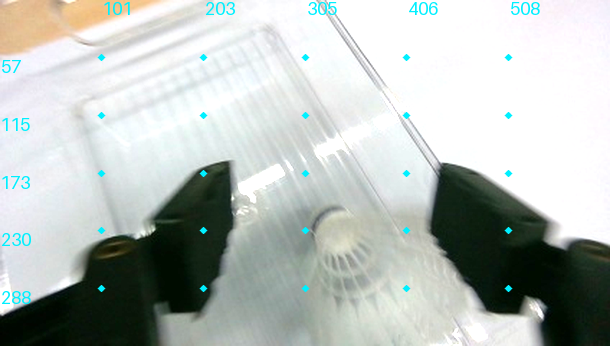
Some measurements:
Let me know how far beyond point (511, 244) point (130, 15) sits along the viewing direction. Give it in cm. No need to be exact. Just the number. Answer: 17
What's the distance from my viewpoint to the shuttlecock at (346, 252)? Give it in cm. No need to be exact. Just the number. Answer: 18
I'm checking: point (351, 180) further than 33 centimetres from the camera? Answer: No
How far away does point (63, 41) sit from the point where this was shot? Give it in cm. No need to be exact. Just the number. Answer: 23
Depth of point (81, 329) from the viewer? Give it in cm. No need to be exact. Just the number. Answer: 5
